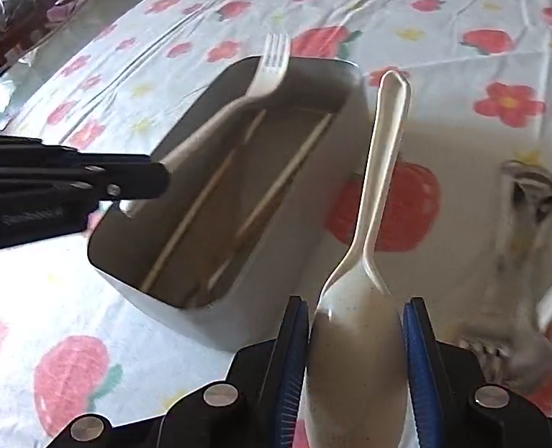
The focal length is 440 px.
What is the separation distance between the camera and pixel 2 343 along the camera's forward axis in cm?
31.6

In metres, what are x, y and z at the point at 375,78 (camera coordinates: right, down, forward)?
(0.085, -0.129, 0.370)

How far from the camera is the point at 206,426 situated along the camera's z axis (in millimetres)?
73

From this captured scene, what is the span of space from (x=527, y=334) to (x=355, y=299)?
128 mm

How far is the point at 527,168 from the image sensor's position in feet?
0.86

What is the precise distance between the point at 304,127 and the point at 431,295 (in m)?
0.18

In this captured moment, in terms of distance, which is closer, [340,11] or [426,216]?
[426,216]

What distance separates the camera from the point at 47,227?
0.14m

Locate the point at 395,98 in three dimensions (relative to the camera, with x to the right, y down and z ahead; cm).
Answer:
(4.5, -4.8, 16.0)

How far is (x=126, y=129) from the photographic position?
0.44 metres

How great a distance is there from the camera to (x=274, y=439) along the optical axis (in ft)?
0.24

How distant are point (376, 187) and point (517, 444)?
0.10 m

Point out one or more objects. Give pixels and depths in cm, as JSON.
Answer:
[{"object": "fork", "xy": [258, 85], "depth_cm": 35.6}, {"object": "white spoon", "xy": [358, 366], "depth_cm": 10.7}]

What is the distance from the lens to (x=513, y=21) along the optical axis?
371 millimetres

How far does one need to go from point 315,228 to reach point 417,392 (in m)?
0.19

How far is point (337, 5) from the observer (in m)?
0.48

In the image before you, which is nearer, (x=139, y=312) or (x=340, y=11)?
(x=139, y=312)

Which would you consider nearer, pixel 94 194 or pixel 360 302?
pixel 360 302
